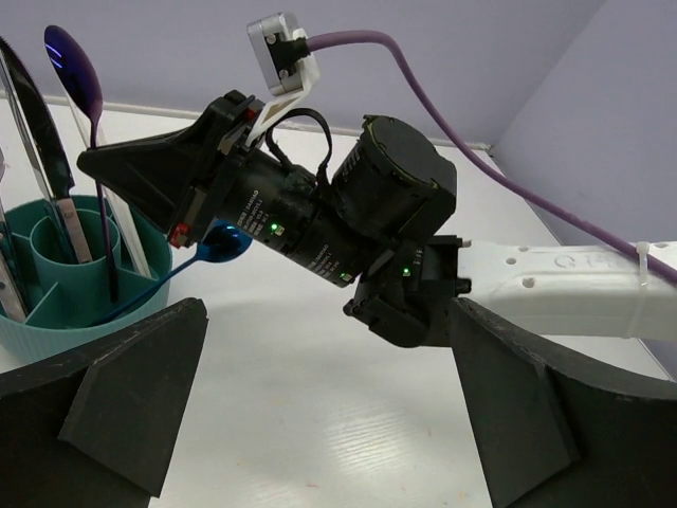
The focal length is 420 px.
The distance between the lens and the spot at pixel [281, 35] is 22 centimeters.
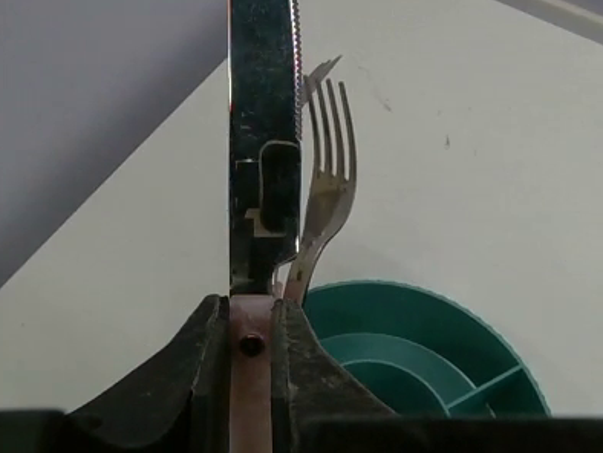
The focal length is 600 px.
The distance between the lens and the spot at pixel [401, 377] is 26 centimeters.
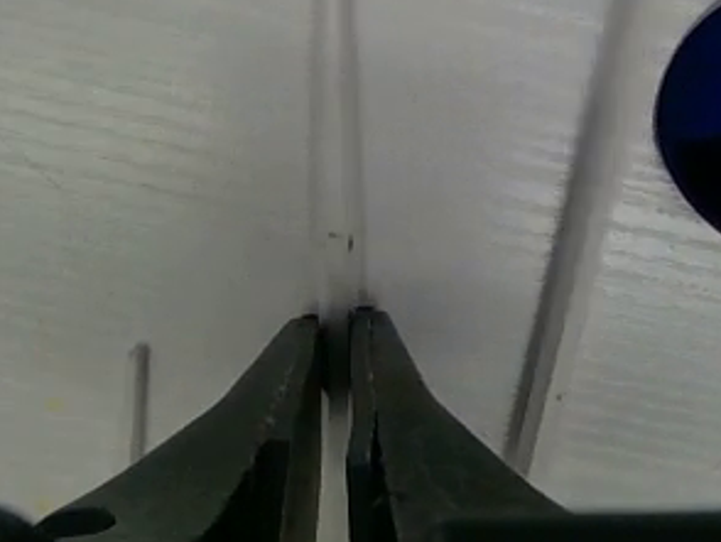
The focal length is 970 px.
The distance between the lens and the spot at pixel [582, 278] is 15 centimeters.
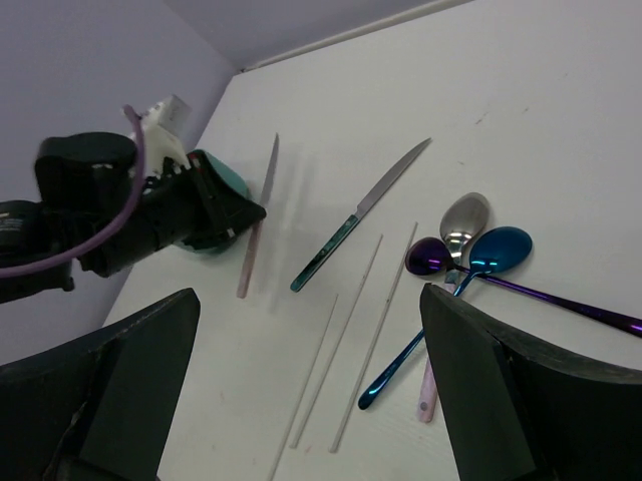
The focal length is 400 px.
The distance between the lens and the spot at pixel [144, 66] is 78 centimeters.
